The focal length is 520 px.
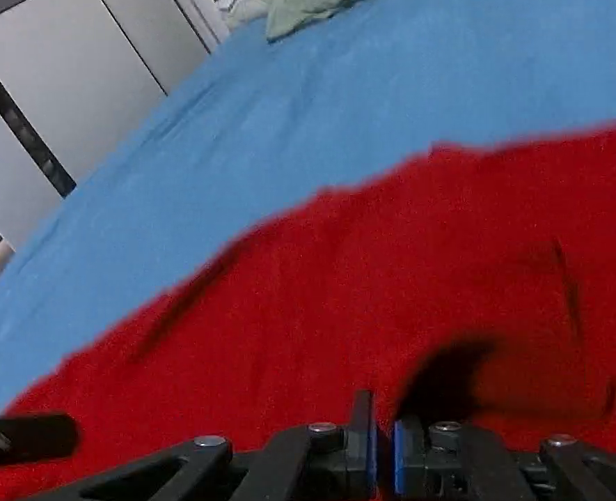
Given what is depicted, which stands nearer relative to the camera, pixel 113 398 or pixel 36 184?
pixel 113 398

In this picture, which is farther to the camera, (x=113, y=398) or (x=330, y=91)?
(x=330, y=91)

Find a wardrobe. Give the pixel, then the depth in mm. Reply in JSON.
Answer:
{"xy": [59, 12], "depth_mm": 1305}

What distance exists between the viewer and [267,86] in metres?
0.699

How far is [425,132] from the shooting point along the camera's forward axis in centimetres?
32.5

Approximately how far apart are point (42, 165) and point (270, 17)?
0.636 metres

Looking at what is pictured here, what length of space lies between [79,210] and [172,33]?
897mm

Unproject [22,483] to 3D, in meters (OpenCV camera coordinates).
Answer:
(-0.181, 0.135, 0.259)

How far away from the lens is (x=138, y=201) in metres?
0.584

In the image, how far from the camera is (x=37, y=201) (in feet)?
3.581

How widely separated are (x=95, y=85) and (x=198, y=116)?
0.795 metres

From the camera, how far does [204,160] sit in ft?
1.846

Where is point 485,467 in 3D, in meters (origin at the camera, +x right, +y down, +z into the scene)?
(0.029, 0.036, 0.077)

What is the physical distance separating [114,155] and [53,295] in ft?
1.597

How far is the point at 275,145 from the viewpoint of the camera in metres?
0.464

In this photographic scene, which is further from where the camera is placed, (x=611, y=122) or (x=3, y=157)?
(x=3, y=157)

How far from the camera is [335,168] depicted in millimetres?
352

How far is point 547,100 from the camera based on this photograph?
0.910 feet
